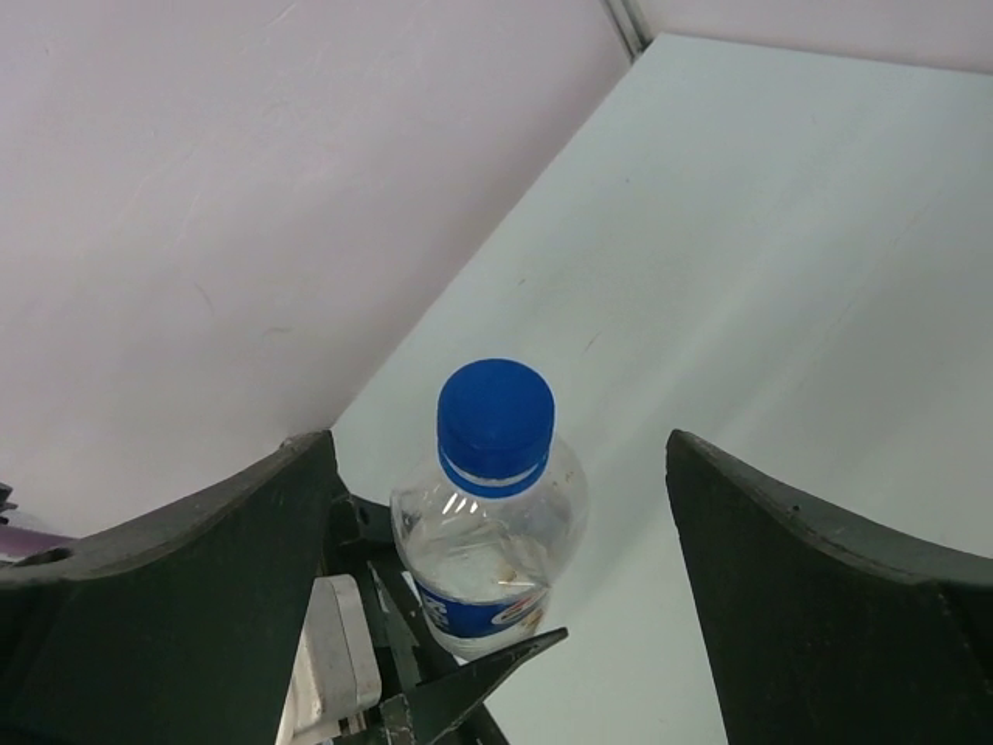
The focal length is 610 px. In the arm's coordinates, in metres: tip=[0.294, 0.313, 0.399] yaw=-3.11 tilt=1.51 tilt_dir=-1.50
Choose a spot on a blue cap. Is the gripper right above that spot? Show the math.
Blue cap: pixel (494, 404)
Spot straight below the gripper: (511, 454)
Error right in the picture ≈ -0.002 m
Error up in the picture ≈ 0.013 m
Picture right, in the arm's axes = (cos(yaw), sin(yaw)) = (cos(-3.11), sin(-3.11)) = (-1.000, -0.032)
Picture up, in the arm's axes = (-sin(yaw), cos(yaw)) = (0.032, -1.000)
Move = error right · picture right + error up · picture up = -0.002 · (-1.000, -0.032) + 0.013 · (0.032, -1.000) = (0.002, -0.013) m
New position = tip + move = (0.294, 0.313) + (0.002, -0.013) = (0.296, 0.300) m
Length of the move = √(0.002² + (-0.013)²) = 0.013 m
Lined up (within 0.02 m)? 0.013 < 0.02, so yes
